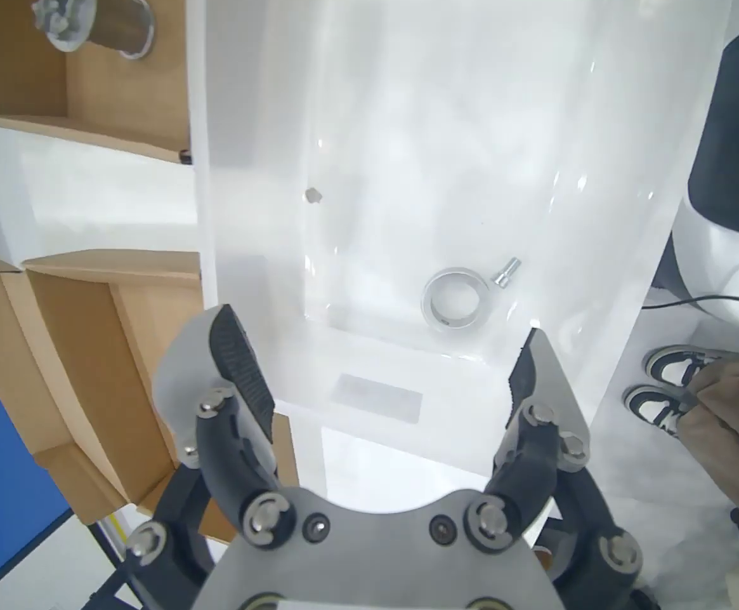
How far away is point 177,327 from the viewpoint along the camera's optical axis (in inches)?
12.07

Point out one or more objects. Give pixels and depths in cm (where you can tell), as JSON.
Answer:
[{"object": "metal ring", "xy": [455, 299]}, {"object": "small bolt", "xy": [507, 272], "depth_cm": 21.6}, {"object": "clear plastic tray", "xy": [604, 248]}]

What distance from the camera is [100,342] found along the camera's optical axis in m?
0.32

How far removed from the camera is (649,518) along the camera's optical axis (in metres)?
0.91

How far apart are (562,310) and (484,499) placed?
19.6 cm

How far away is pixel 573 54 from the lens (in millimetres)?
166

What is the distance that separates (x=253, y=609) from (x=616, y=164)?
254 mm

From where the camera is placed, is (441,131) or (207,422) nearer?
(207,422)

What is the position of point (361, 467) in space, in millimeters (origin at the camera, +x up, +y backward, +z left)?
(-178, -324, 8)

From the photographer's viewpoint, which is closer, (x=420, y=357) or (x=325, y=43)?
(x=325, y=43)

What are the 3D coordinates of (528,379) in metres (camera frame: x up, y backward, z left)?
(-0.025, -0.102, -0.054)

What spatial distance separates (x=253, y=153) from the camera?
7.25 inches

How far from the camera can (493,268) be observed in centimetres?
21.9

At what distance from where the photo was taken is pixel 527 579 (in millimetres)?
51

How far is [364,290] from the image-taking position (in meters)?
0.25

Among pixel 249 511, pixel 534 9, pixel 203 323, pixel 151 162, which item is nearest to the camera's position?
pixel 249 511

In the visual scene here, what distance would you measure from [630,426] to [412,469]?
939 mm

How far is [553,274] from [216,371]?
0.707ft
